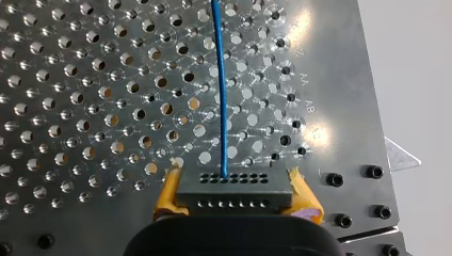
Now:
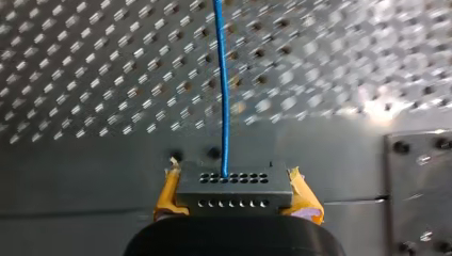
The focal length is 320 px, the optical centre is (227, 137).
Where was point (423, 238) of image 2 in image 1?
out of view
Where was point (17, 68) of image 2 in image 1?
out of view
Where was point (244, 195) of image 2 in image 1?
moved
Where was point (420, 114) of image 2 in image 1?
hidden
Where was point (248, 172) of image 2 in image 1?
on the gripper
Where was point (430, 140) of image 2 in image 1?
hidden
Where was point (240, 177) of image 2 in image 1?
on the gripper
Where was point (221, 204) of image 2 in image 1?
moved
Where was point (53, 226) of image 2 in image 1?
out of view
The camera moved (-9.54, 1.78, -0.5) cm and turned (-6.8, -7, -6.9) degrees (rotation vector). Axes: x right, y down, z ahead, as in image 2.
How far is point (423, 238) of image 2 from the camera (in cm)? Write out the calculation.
Match in image 1: out of view, so can't triangulate
Depth ≈ 24.5 cm
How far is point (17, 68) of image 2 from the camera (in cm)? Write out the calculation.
Match in image 1: out of view, so can't triangulate
Depth ≈ 26.1 cm
